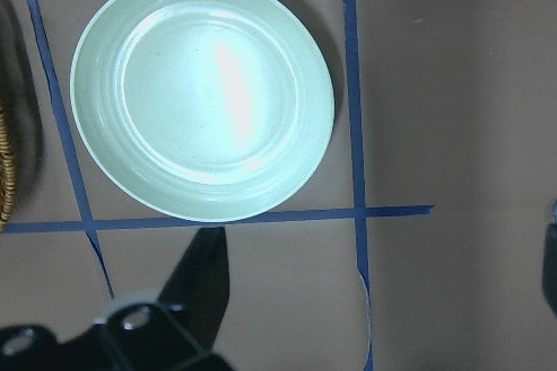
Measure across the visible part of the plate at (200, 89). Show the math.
Real size: about 19.5 cm
Opposite edges: (91, 22), (313, 171)
Apparent size = sqrt((313 - 91)^2 + (171 - 22)^2) = 267 px
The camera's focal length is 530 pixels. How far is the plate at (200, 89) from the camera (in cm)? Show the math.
Distance = focal length * real size / apparent size = 530 * 19.5 / 267 = 38.7 cm
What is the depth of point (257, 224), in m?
0.459
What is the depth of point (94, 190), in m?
0.449
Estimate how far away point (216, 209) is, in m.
0.430
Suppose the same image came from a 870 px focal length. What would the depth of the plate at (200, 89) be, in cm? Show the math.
Distance = focal length * real size / apparent size = 870 * 19.5 / 267 = 63.5 cm
